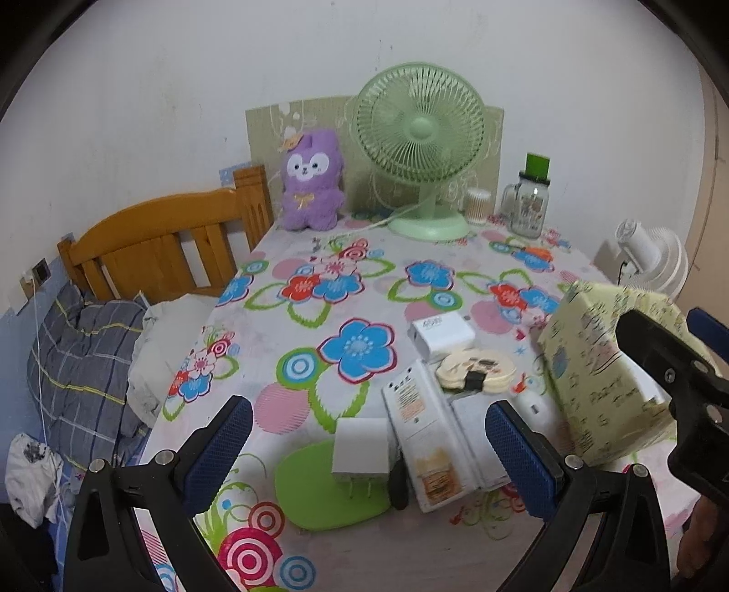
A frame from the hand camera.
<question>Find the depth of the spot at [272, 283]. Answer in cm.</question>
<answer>41.1 centimeters</answer>
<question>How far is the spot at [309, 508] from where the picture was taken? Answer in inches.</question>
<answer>6.6 inches</answer>
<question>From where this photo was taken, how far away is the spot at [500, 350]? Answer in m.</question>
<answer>0.290 meters</answer>
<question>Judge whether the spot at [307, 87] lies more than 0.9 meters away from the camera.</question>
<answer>no</answer>
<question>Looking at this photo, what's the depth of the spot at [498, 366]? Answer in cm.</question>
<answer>23.4 centimeters</answer>
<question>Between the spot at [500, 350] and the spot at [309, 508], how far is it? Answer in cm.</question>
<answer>24.9 centimeters</answer>
